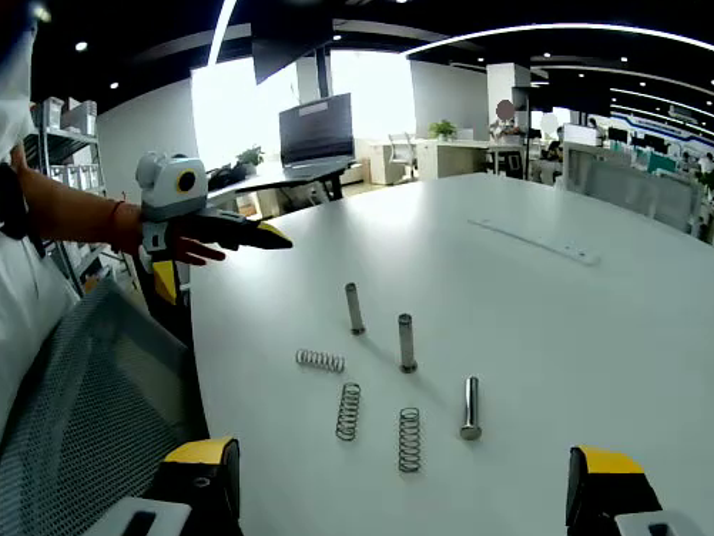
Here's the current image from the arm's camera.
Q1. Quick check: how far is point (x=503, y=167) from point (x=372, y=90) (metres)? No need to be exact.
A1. about 2.44 m

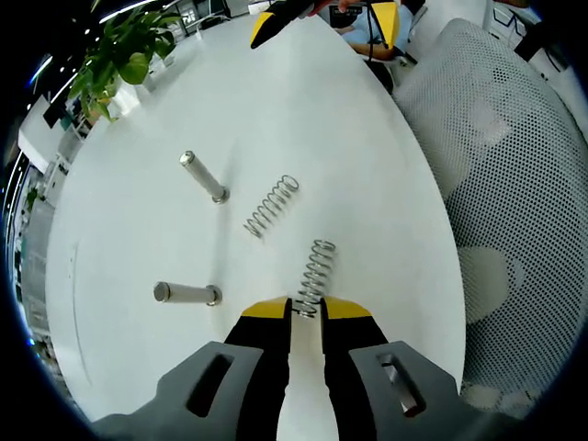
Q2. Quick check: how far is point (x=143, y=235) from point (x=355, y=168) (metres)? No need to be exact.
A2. about 0.22 m

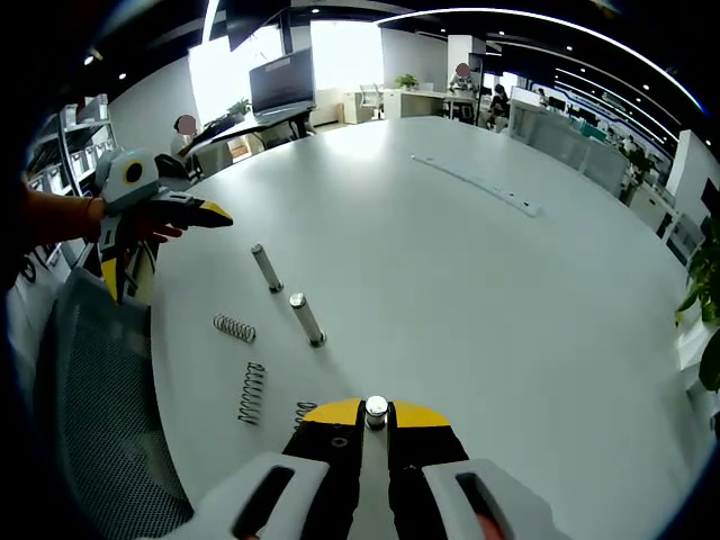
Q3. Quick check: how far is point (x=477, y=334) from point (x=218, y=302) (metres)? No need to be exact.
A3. about 0.28 m

